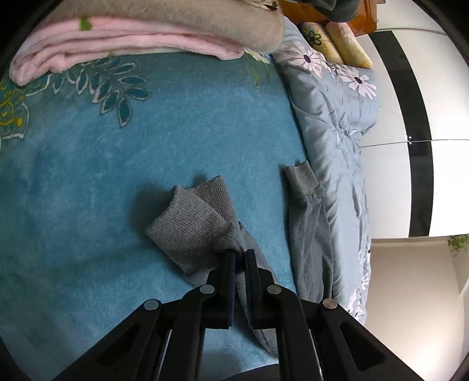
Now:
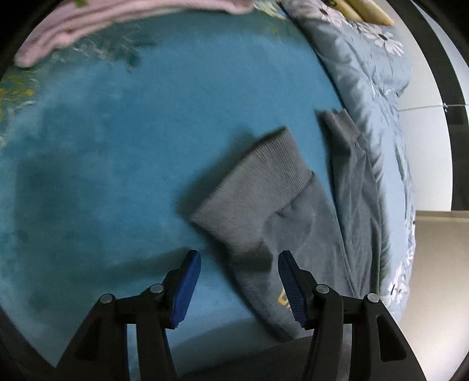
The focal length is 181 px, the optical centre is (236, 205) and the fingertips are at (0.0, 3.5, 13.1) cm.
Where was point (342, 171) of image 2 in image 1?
[297, 223]
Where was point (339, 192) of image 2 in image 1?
[293, 240]
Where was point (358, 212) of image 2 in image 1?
[310, 253]
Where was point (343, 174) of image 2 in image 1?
[298, 225]
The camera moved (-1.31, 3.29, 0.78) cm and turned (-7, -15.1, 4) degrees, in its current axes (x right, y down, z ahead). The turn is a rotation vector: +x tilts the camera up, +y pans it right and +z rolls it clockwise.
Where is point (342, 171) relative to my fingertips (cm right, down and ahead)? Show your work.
In image 1: (297, 223)
Lens distortion: too large to triangulate
Depth by eye ≈ 21.5 cm
Right of the camera ≈ 14.5 cm
Down from the camera ≈ -4.7 cm
Offset = (right, down, depth) - fingertips = (14.5, -4.7, 21.5) - (0.0, 3.5, 13.1) = (14.5, -8.2, 8.4) cm
Between the fingers? no
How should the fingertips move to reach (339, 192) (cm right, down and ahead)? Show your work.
In image 1: (293, 240)
Lens distortion: too large to triangulate
Depth by eye ≈ 21.9 cm
Right of the camera ≈ 14.0 cm
Down from the camera ≈ -1.9 cm
Offset = (right, down, depth) - fingertips = (14.0, -1.9, 21.9) - (0.0, 3.5, 13.1) = (14.0, -5.4, 8.8) cm
Between the fingers? no
